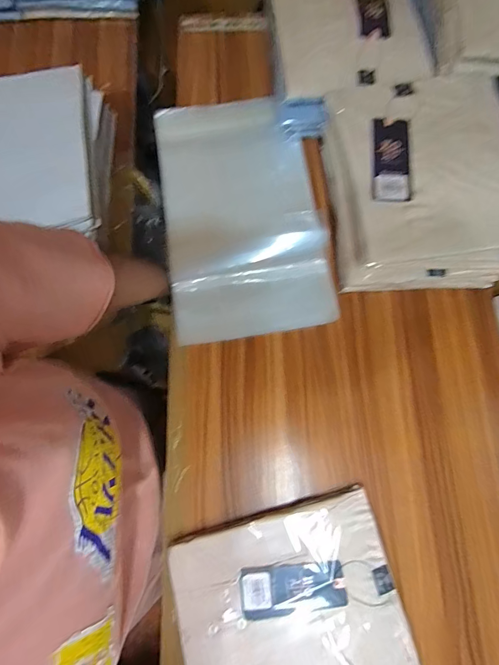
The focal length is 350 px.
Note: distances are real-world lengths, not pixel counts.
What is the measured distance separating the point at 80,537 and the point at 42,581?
0.029m

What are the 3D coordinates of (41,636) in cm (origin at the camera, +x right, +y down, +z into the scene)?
(-11.2, 16.4, 19.4)

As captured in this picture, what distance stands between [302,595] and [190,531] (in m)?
0.151

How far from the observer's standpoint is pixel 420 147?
399 mm

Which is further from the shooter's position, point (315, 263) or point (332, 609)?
point (315, 263)

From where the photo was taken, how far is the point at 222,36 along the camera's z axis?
0.635m

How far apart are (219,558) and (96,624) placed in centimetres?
22.7

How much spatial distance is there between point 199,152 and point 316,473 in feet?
1.747

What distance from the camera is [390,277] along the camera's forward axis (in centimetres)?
43.7

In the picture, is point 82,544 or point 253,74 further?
point 253,74

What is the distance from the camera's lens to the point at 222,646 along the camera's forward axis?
40.0 centimetres

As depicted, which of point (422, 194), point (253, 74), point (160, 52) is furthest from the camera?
point (160, 52)

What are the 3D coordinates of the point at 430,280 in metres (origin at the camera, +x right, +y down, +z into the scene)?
(0.246, -0.071, 0.459)

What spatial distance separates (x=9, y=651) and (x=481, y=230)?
1.673 ft

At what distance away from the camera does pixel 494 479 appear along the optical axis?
0.447 m

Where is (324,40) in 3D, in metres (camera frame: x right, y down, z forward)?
(0.108, -0.419, 0.482)

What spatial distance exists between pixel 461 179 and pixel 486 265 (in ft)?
0.364

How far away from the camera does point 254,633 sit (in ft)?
1.313

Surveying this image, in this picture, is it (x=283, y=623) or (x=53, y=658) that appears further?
(x=283, y=623)

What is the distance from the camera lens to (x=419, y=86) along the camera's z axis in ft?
1.433

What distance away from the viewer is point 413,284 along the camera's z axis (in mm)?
474

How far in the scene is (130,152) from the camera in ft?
1.925

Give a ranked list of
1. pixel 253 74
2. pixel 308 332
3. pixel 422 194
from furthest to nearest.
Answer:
pixel 253 74 → pixel 308 332 → pixel 422 194
